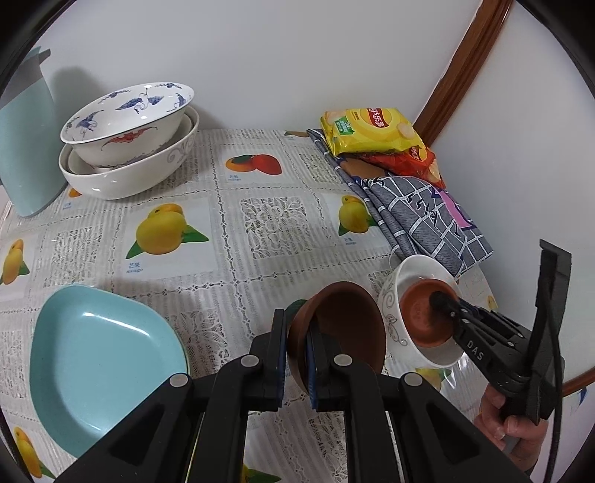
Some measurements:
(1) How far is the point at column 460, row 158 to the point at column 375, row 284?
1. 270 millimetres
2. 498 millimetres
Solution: 2. 498 millimetres
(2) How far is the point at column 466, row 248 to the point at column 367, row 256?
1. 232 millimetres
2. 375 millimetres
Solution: 1. 232 millimetres
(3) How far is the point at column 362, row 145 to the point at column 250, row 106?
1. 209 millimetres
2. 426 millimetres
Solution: 1. 209 millimetres
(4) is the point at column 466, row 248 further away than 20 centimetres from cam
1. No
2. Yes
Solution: 2. Yes
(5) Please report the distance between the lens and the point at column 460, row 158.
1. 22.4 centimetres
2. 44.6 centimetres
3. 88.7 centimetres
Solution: 2. 44.6 centimetres
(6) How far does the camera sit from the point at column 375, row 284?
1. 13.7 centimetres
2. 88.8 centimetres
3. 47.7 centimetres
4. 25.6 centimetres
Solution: 4. 25.6 centimetres
